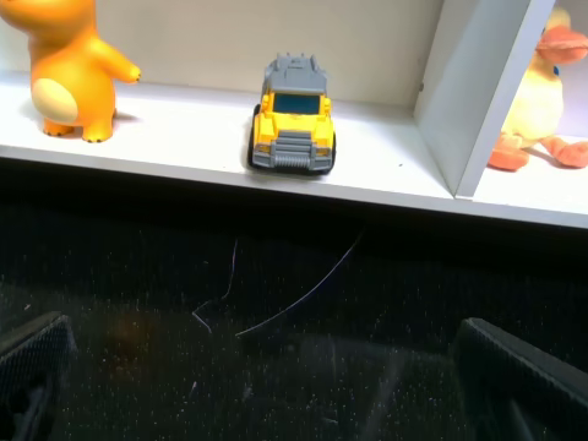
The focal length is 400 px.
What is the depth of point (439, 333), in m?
0.300
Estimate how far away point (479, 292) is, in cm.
33.9
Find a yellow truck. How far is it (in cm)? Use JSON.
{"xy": [292, 142], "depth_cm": 26.8}
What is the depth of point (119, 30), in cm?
44.9
